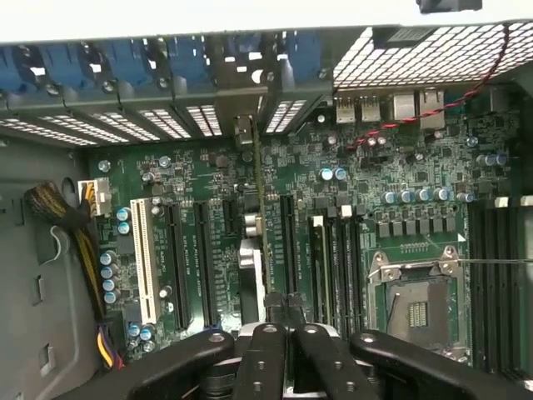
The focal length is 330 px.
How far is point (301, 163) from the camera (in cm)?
23.9
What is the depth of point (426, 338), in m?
0.251
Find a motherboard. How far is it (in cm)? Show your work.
Pixel: (339, 216)
Endpoints: (96, 228), (468, 230)
Span in pixels = sqrt((468 - 96)^2 + (230 - 228)^2) = 372 px
Real span ≈ 27.6 cm
Depth = focal length * real span / span in pixels = 330 * 27.6 / 372 = 24.5 cm
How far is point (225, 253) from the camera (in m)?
0.238
